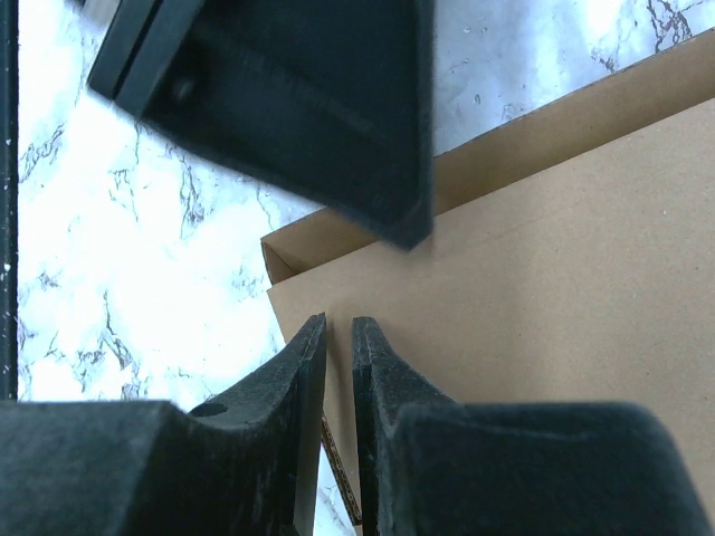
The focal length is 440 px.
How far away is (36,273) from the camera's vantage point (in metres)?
0.234

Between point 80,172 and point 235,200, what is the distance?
9.2 centimetres

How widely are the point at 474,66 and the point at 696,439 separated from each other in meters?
0.145

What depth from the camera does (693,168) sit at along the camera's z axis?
123 mm

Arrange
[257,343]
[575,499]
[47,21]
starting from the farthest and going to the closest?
[47,21] > [257,343] > [575,499]

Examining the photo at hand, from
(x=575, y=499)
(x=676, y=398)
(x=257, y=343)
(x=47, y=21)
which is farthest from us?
(x=47, y=21)

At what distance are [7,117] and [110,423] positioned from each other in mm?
284

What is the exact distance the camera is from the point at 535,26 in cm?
16.4

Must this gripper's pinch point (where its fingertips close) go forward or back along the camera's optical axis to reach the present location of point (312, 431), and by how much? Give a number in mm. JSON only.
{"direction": "back", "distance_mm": 51}

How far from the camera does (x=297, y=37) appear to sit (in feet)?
0.282

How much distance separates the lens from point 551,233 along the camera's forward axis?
0.134 metres

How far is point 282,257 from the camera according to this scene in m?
0.178

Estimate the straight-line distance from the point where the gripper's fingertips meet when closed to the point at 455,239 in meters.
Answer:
0.047

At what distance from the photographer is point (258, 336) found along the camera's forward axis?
0.198 metres

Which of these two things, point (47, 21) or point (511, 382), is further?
point (47, 21)

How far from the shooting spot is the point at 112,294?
0.723 feet

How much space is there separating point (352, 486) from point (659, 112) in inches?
6.61

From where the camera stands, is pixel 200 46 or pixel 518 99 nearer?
pixel 200 46

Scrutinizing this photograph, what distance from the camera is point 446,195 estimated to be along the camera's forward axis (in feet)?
0.548

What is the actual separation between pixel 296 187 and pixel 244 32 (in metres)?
0.035

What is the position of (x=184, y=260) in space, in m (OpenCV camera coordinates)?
(-0.083, -0.004, 0.208)

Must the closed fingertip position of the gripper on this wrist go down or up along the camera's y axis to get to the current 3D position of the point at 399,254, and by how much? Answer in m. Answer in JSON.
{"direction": "up", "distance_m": 0.024}

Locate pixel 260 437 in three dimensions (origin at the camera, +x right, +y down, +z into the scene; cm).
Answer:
(-1.1, 1.8, 4.8)

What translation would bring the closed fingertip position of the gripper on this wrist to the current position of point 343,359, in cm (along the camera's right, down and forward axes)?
(0.1, 1.3, 0.5)

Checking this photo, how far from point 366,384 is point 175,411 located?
0.203 ft

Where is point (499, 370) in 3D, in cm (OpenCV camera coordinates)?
(4.4, 3.2, 13.9)

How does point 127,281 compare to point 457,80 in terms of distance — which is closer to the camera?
point 457,80
